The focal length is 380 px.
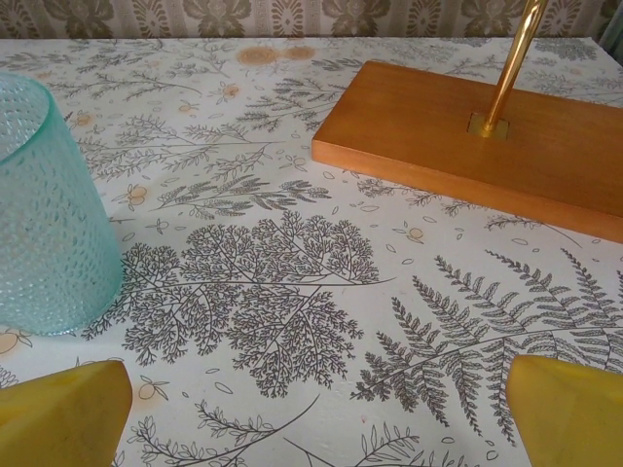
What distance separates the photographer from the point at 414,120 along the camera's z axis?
0.264 metres

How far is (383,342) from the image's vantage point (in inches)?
6.99

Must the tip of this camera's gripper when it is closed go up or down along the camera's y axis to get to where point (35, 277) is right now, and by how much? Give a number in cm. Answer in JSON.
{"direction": "up", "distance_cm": 1.9}

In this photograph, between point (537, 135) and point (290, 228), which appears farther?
point (537, 135)

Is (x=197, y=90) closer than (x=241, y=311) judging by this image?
No

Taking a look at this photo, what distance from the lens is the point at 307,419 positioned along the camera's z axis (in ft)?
0.511

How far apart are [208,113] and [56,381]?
0.256 meters

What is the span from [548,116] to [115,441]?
310 millimetres

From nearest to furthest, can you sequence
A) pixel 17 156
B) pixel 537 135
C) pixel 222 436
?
1. pixel 17 156
2. pixel 222 436
3. pixel 537 135

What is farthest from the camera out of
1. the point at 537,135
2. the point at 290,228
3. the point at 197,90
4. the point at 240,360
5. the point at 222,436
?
the point at 197,90

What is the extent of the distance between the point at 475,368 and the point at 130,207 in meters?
0.211

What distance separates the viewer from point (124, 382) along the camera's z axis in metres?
0.092

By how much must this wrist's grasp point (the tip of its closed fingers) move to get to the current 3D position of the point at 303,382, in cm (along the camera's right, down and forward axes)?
(-0.6, 3.0, 7.2)

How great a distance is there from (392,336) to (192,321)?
0.318ft

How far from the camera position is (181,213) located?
0.231 meters

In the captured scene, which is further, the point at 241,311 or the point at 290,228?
the point at 290,228

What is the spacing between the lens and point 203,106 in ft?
1.005

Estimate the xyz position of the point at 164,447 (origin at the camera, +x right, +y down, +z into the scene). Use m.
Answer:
(-0.060, 0.085, 0.149)

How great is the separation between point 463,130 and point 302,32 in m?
0.231

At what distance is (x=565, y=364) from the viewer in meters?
0.085

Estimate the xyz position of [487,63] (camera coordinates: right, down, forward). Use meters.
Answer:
(0.163, -0.159, 0.354)

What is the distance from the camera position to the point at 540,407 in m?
0.081

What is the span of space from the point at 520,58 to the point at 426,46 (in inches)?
7.01

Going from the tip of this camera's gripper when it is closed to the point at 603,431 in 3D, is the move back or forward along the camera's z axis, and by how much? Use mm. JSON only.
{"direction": "back", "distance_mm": 28}

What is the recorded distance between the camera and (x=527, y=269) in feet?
0.670

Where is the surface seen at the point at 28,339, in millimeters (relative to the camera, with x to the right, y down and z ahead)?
(-136, 50, 178)

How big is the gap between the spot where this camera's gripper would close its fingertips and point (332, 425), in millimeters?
75
